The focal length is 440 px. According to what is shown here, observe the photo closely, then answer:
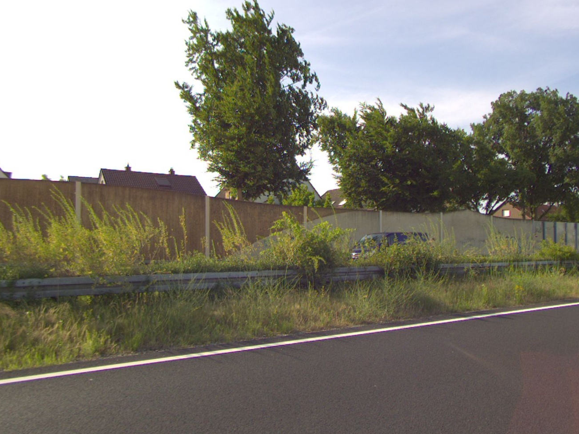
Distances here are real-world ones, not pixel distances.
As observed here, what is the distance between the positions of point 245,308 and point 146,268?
1958 mm

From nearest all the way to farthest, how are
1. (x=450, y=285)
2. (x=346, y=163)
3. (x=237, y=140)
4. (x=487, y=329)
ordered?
(x=487, y=329) < (x=450, y=285) < (x=237, y=140) < (x=346, y=163)

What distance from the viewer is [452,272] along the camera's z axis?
12.0 m

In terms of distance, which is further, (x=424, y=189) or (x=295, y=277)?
(x=424, y=189)

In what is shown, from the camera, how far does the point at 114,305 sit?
22.2 feet

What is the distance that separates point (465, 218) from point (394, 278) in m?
25.6

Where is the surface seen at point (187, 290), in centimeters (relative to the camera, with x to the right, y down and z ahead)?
(-192, 132, 803)

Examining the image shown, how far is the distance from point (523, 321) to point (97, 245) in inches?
298

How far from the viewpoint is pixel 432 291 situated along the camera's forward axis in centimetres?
951

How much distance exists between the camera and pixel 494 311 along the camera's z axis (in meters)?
8.51

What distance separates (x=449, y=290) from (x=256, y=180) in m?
18.0

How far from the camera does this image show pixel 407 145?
3516 centimetres

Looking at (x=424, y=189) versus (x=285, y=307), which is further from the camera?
(x=424, y=189)

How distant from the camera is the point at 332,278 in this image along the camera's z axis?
394 inches

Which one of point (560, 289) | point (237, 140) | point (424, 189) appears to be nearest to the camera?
point (560, 289)

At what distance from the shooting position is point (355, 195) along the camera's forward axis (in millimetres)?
36379

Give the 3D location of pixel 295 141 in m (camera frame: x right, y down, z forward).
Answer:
(0.42, -5.44, 33.21)

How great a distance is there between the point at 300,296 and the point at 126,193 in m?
13.6

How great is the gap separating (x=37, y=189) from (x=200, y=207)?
7170 mm

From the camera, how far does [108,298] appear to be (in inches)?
286

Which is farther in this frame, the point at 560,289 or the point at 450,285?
the point at 560,289

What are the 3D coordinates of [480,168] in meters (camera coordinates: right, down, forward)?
(19.02, -4.64, 44.76)

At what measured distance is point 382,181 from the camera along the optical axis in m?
35.9
